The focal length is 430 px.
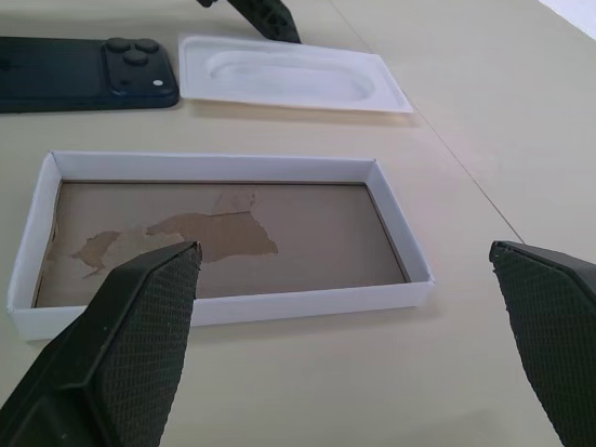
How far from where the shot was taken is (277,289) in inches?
7.60

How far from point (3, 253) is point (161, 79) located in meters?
0.156

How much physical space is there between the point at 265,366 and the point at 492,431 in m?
0.090

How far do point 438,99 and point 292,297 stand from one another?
9.59 inches

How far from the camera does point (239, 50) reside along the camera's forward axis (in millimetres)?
341

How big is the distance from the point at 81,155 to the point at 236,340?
0.400ft

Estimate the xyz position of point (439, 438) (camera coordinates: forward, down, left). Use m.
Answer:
(0.155, 0.080, -0.053)

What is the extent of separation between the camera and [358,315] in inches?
7.53

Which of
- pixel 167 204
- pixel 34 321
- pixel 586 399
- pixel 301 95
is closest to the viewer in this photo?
pixel 586 399

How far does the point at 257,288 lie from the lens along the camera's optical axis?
192 millimetres

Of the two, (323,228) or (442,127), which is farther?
(442,127)

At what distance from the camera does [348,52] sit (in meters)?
0.372

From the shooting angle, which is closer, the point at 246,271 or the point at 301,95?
the point at 246,271

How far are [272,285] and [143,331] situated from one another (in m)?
0.126

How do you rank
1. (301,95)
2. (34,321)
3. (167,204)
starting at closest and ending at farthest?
1. (34,321)
2. (167,204)
3. (301,95)

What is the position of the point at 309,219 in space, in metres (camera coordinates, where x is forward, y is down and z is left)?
(0.228, -0.002, -0.006)

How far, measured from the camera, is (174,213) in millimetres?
215

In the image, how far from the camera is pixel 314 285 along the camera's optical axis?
0.198 metres

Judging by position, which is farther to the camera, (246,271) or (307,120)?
(307,120)

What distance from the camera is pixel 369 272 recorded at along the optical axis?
8.30 inches

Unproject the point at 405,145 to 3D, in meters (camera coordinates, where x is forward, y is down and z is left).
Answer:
(0.293, -0.054, -0.074)

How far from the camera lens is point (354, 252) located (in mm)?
218

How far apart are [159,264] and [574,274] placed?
7.4 centimetres
